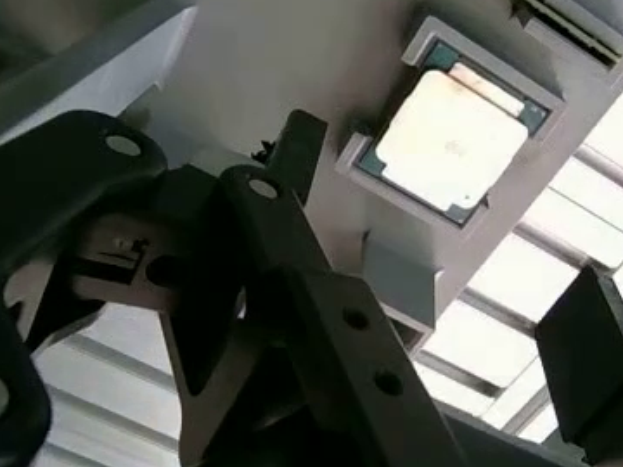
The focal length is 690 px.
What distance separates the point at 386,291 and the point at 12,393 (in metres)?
0.20

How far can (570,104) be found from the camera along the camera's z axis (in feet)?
0.78

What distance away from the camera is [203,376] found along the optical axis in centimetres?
10.7

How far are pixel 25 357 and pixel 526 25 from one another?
0.595ft

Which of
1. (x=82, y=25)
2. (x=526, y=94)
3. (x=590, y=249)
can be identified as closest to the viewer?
(x=526, y=94)

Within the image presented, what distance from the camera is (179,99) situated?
261mm

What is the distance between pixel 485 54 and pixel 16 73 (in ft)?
0.51

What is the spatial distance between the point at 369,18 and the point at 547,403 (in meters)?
0.20

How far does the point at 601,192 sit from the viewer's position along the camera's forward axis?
0.854 ft

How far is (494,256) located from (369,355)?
213 millimetres

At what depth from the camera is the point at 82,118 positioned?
0.11 m

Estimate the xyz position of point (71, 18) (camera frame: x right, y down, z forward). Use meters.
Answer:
(-0.082, -0.075, 0.253)

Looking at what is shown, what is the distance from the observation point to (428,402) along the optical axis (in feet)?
0.25

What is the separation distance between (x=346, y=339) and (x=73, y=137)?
5.1cm

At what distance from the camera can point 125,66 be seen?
20.4 cm

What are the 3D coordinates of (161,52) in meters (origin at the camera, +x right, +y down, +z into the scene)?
(-0.049, -0.060, 0.238)

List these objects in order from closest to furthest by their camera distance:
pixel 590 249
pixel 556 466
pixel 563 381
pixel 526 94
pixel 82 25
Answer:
1. pixel 556 466
2. pixel 563 381
3. pixel 526 94
4. pixel 82 25
5. pixel 590 249

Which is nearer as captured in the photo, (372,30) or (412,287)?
(372,30)

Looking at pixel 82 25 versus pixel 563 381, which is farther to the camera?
pixel 82 25

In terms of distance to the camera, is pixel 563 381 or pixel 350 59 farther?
pixel 350 59

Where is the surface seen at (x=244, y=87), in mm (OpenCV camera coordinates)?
(-23, -53, 255)

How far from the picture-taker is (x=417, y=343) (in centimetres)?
25.1

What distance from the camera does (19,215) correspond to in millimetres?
86
